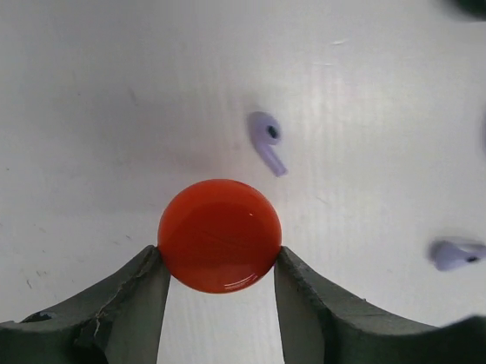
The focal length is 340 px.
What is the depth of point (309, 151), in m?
0.172
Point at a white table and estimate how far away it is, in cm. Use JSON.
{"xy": [72, 104], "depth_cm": 16.3}
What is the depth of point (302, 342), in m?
0.091
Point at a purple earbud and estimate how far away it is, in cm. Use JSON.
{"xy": [265, 139], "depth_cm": 15.9}
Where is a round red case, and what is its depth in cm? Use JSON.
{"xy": [220, 234], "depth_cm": 12.6}
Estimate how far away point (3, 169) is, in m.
0.175
